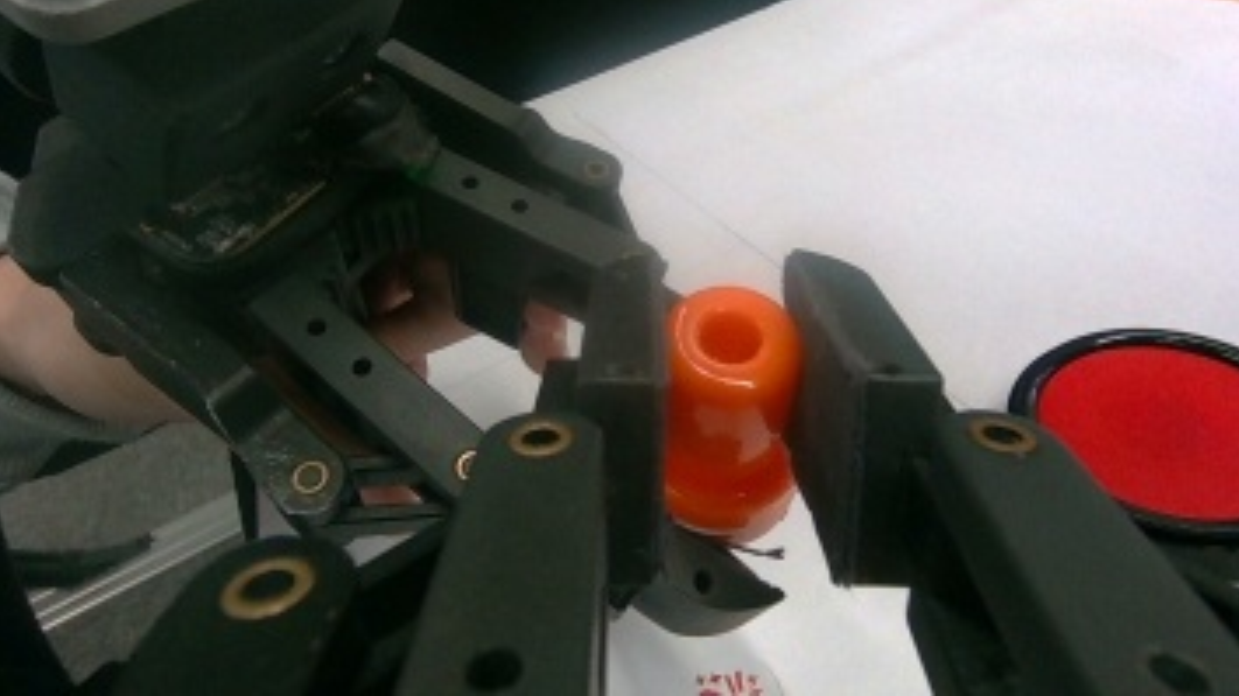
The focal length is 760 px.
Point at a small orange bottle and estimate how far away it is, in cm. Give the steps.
Pixel: (733, 334)
Edges: (730, 540), (736, 288)
Span in pixels = √((736 - 730)² + (540 - 288)²) = 252 px
Real span ≈ 3.5 cm
Distance from the camera = focal length × real span / span in pixels = 760 × 3.5 / 252 = 10.6 cm
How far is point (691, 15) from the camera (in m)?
0.59
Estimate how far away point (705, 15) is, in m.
0.60
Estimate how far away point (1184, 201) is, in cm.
26.6
